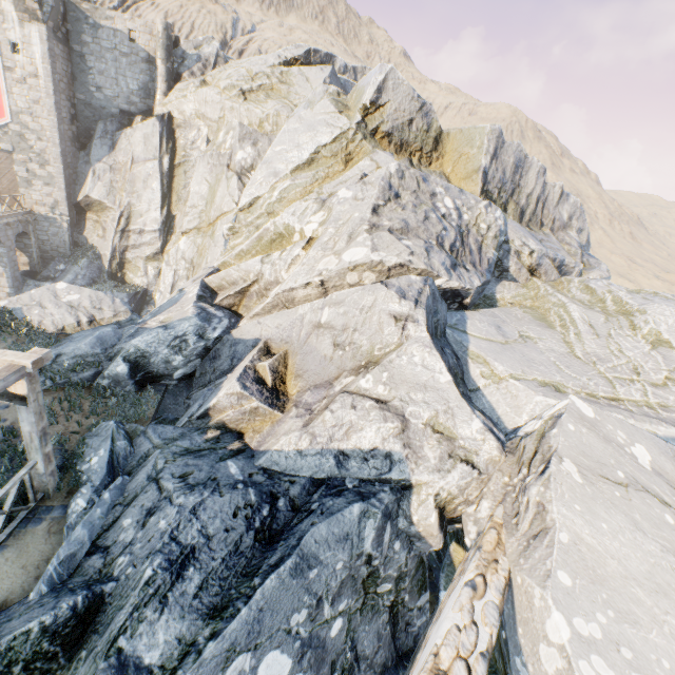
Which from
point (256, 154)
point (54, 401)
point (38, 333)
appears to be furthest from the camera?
point (256, 154)

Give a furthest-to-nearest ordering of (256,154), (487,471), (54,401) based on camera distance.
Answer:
(256,154), (54,401), (487,471)

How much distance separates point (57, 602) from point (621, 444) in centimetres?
775

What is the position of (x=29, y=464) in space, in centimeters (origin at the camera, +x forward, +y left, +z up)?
(608, 556, -229)

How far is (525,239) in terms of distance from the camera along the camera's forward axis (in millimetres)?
15875

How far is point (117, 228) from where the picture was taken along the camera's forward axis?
25.8 m

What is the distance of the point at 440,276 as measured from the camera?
1028 cm

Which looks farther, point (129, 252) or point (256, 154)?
point (129, 252)

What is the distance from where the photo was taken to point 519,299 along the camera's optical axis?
46.5ft

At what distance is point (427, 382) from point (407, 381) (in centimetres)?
37

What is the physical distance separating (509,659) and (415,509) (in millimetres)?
1880

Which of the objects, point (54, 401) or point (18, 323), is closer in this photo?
point (54, 401)

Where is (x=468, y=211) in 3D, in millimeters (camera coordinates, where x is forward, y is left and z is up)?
(13719, -5337, 5123)

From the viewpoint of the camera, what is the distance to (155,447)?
7.52m

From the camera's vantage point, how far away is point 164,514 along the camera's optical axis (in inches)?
200

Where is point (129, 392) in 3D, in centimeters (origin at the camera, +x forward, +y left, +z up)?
(950, 586, -156)

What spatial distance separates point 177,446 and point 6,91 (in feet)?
101

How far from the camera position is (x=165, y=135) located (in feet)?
83.7

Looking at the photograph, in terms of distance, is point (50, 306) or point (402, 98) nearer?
point (50, 306)

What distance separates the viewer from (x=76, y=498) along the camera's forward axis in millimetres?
6531

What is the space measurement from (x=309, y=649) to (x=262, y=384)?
4.83 m

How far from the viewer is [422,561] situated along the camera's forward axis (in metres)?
5.73

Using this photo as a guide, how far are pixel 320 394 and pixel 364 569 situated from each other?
130 inches
